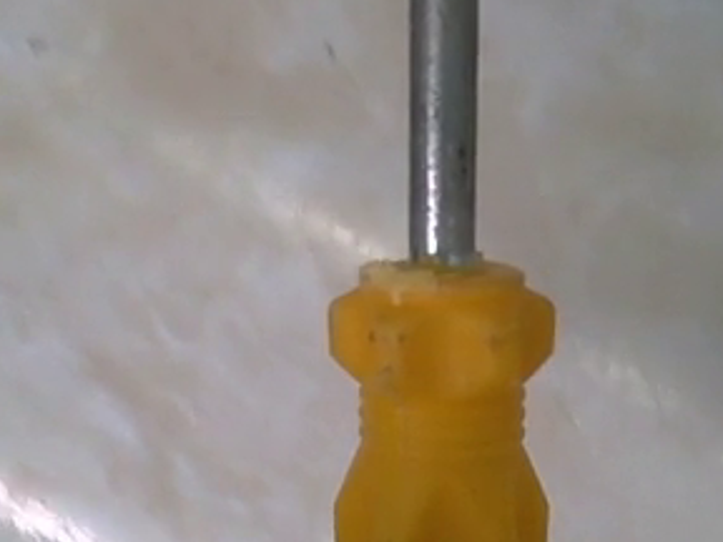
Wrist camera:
Input: How far away does pixel (x=154, y=447) sit from the point where this was shot (centimeters)? Just the number.
Output: 22.6
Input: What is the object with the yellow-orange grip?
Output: It is a screwdriver.
Input: How far is pixel (x=21, y=400) from me, looking through this camera (centimeters)? Just the number.
Output: 23.1
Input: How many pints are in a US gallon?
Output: 8 pints
Input: how far away is the screwdriver at (x=440, y=478) from the camera in this shot
I need it in centimeters. Just the number.
Output: 7.3
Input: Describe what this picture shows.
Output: A close view of a screwdriver with a yellow-orange handle and a grey metal shaft, against a pale, marbled surface.
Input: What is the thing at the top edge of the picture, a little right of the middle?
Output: It is a grey metal shaft.
